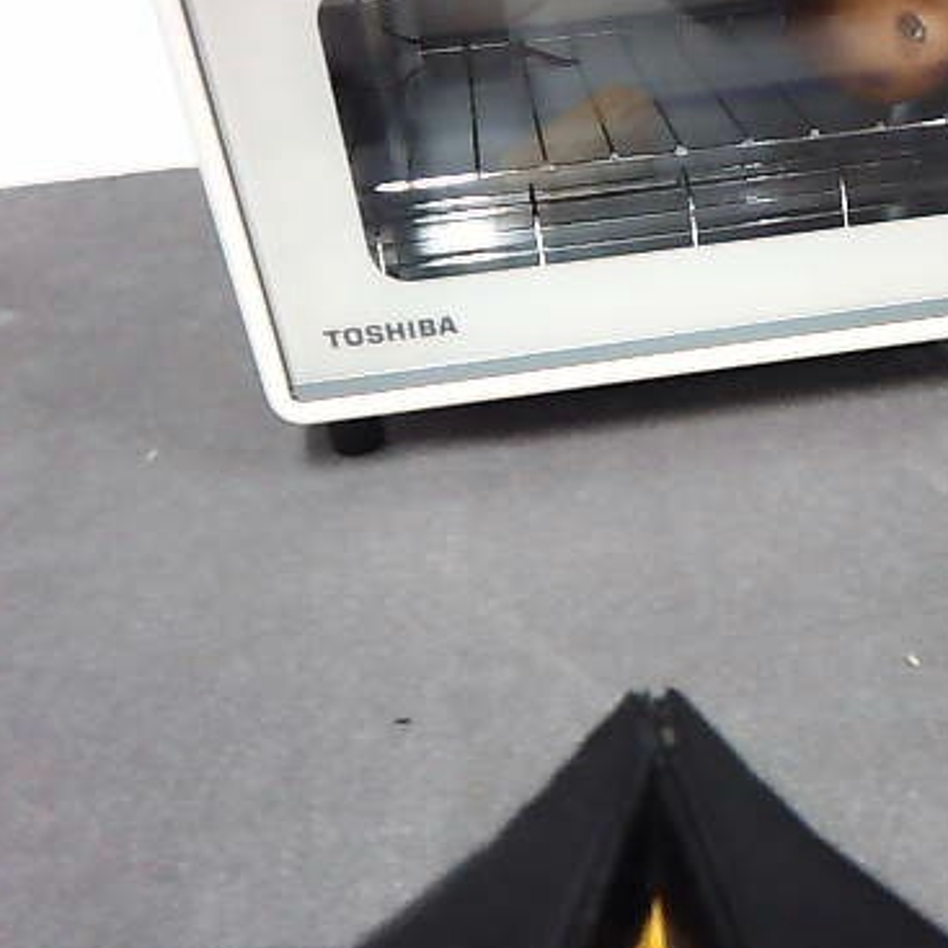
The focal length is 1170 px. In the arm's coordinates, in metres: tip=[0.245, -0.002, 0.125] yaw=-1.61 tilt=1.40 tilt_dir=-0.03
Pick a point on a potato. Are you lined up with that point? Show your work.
Potato: pixel (897, 21)
Spot straight below the gripper: below the picture
Gap right in the picture ≈ 0.074 m
Gap up in the picture ≈ 0.280 m
Picture right, in the arm's axes = (cos(yaw), sin(yaw)) = (cos(-1.61), sin(-1.61)) = (-0.039, -0.999)
Picture up, in the arm's axes = (-sin(yaw), cos(yaw)) = (0.999, -0.039)
Move = gap right × picture right + gap up × picture up = 0.074 × (-0.039, -0.999) + 0.280 × (0.999, -0.039) = (0.277, -0.085) m
Target = tip + move = (0.245, -0.002) + (0.277, -0.085) = (0.522, -0.087) m
Distance to move = √(0.277² + (-0.085)²) = 0.290 m
Lined up (within 0.02 m)? 0.290 ≥ 0.02, so no
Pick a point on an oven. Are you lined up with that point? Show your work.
Oven: pixel (709, 324)
Spot straight below the gripper: below the picture
Gap right in the picture ≈ 0.014 m
Gap up in the picture ≈ 0.279 m
Picture right, in the arm's axes = (cos(yaw), sin(yaw)) = (cos(-1.61), sin(-1.61)) = (-0.039, -0.999)
Picture up, in the arm's axes = (-sin(yaw), cos(yaw)) = (0.999, -0.039)
Move = gap right × picture right + gap up × picture up = 0.014 × (-0.039, -0.999) + 0.279 × (0.999, -0.039) = (0.278, -0.025) m
Target = tip + move = (0.245, -0.002) + (0.278, -0.025) = (0.523, -0.027) m
Distance to move = √(0.278² + (-0.025)²) = 0.279 m
Lined up (within 0.02 m)? 0.279 ≥ 0.02, so no
